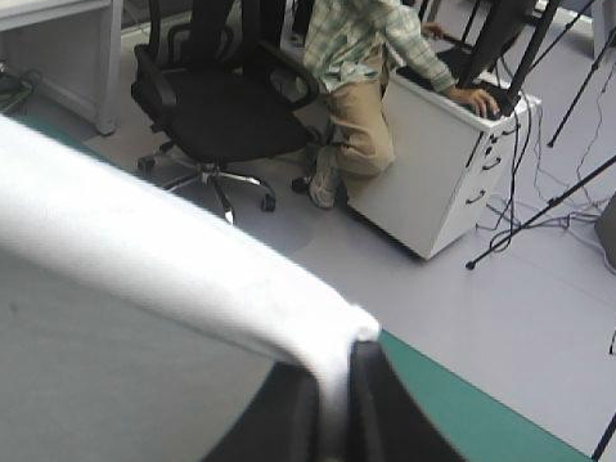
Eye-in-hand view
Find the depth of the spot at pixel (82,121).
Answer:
I'd estimate 2621 mm.
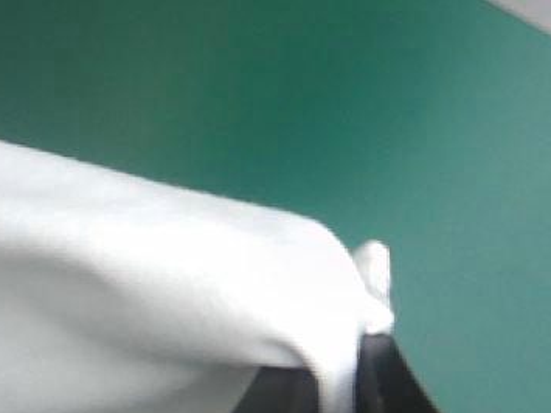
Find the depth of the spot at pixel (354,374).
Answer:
I'd estimate 104 mm.
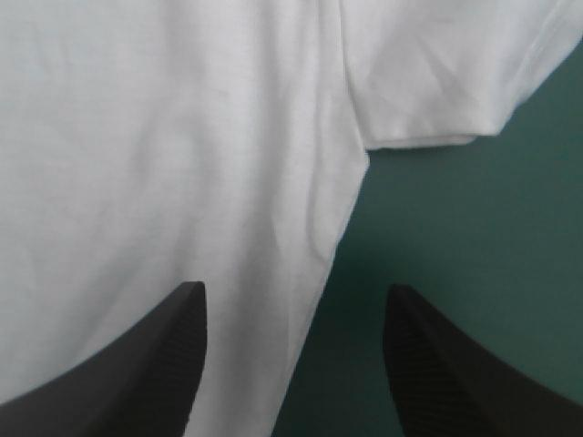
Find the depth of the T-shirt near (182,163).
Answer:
I'd estimate 149 mm.
